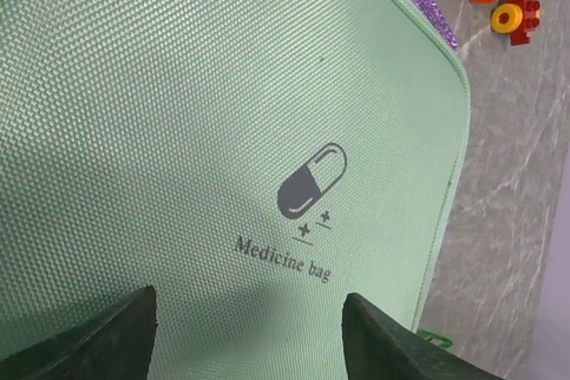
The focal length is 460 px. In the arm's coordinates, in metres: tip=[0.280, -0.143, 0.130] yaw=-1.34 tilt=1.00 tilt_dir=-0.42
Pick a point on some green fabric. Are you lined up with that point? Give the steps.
Green fabric: at (130, 111)
Spot straight below the gripper: (205, 286)
Gap right in the picture ≈ -0.028 m
Gap up in the picture ≈ 0.059 m
Picture right, in the arm's axes = (cos(yaw), sin(yaw)) = (cos(-1.34), sin(-1.34)) = (0.229, -0.973)
Picture up, in the arm's axes = (-sin(yaw), cos(yaw)) = (0.973, 0.229)
Move = gap right * picture right + gap up * picture up = -0.028 * (0.229, -0.973) + 0.059 * (0.973, 0.229) = (0.051, 0.041) m
Goal = tip + move = (0.280, -0.143) + (0.051, 0.041) = (0.331, -0.102) m
Distance to move = sqrt(0.051^2 + 0.041^2) = 0.065 m
Lined up (within 0.02 m)? 0.065 >= 0.02, so no
